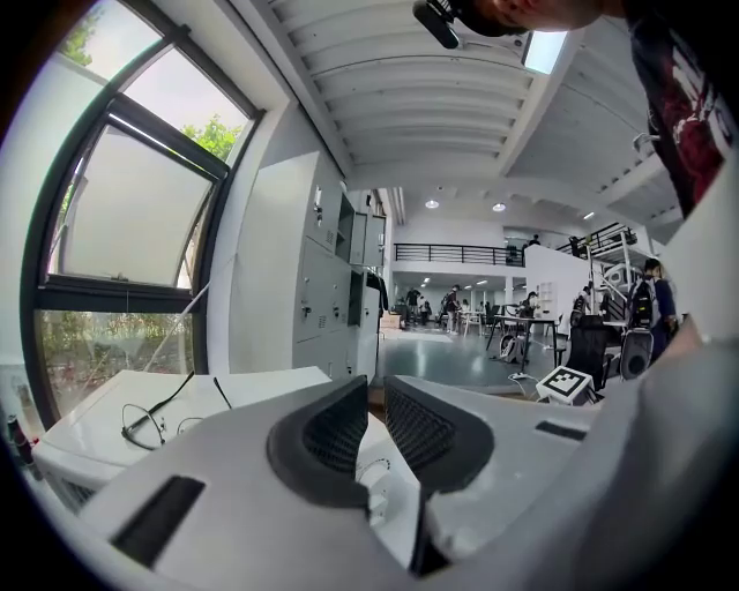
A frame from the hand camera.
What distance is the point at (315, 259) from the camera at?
About 77.6cm.

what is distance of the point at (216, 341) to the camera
Roughly 74.2cm.

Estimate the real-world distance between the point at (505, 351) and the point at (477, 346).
Straight line: 95.4cm.

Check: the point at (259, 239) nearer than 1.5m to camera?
yes

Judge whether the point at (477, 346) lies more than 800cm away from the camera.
no

